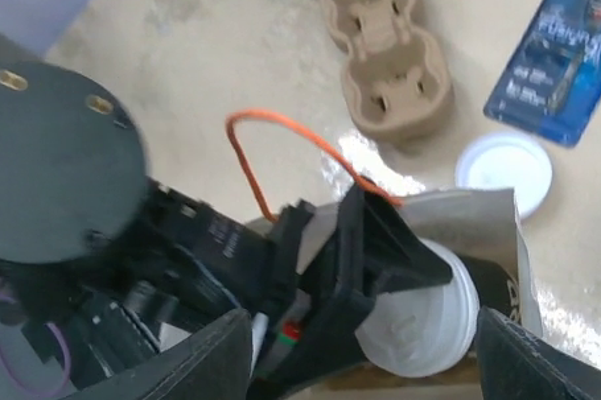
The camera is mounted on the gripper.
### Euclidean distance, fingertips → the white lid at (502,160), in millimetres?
417 mm

